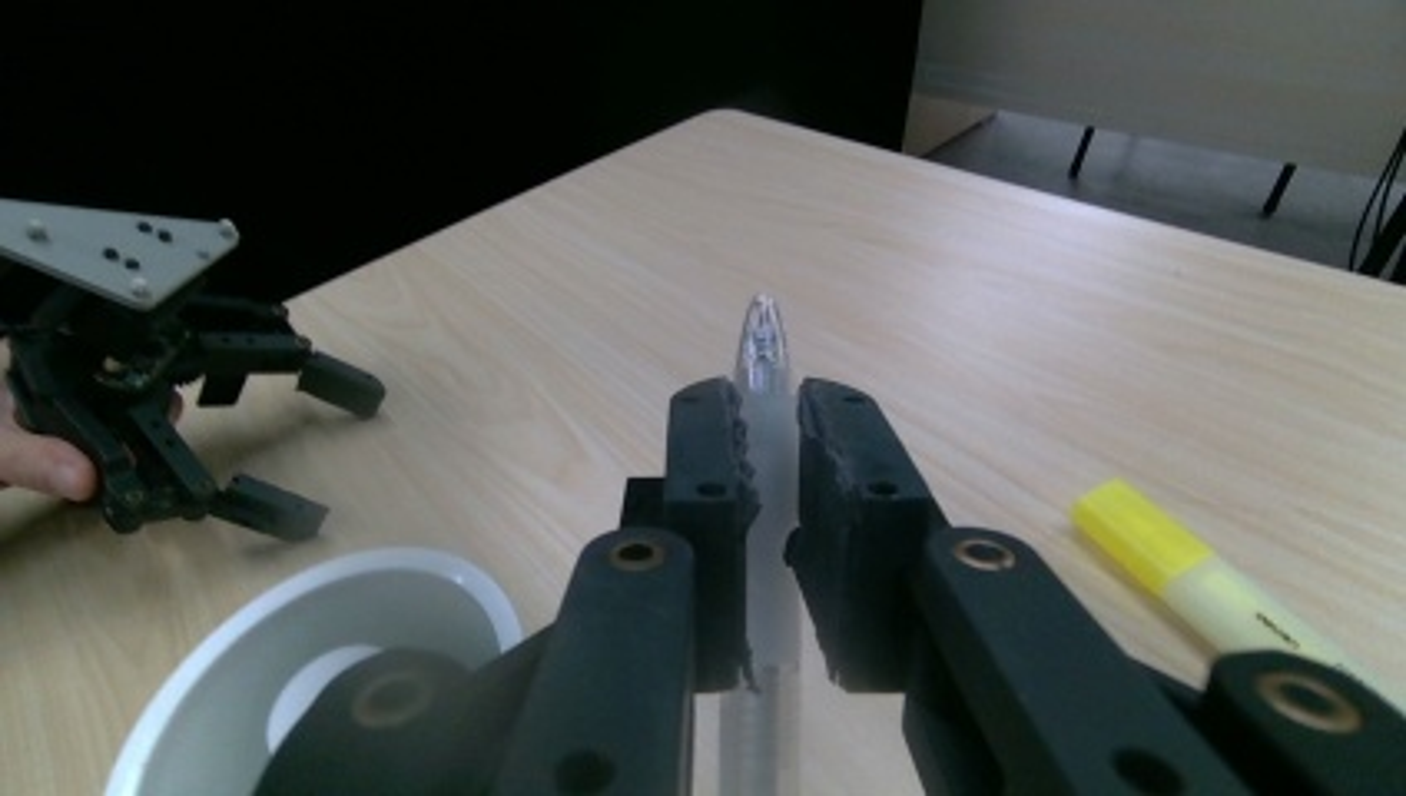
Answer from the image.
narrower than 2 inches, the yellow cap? Yes
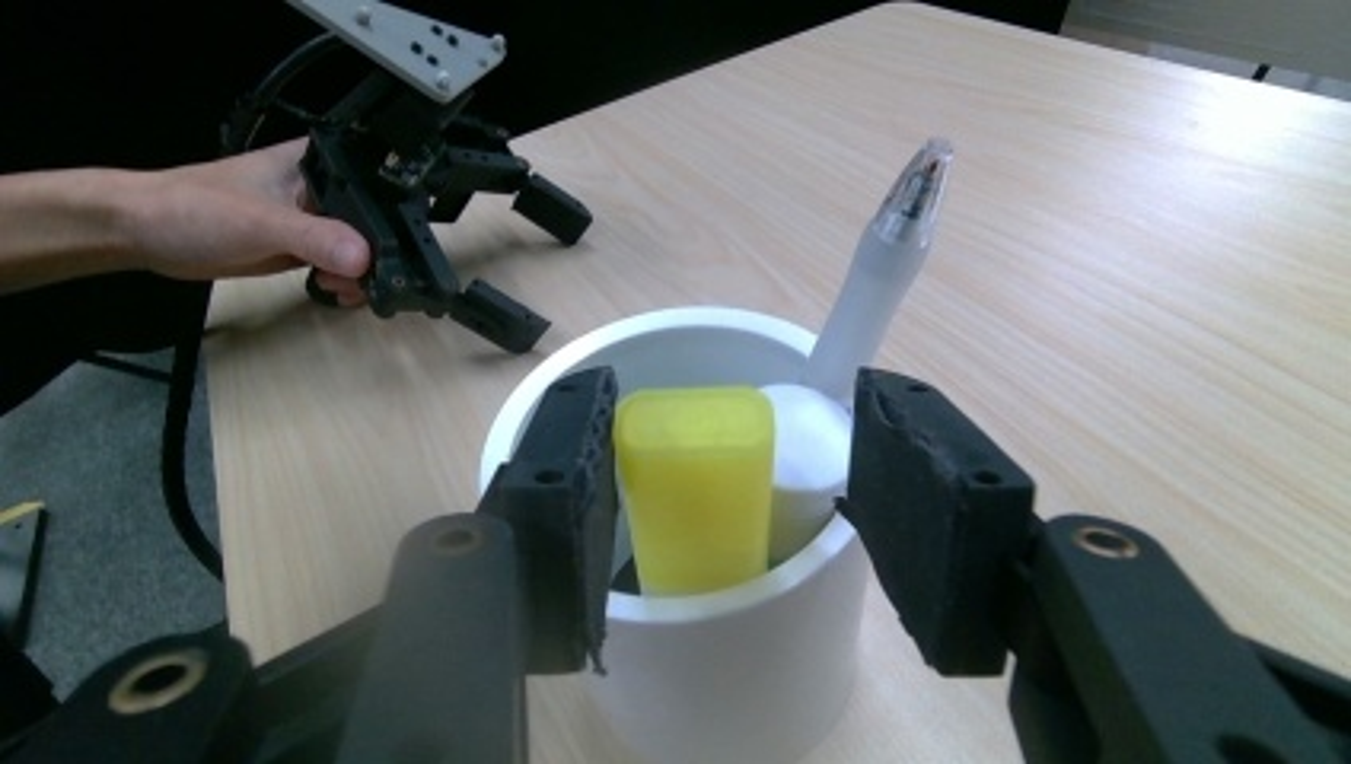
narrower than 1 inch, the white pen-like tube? Yes
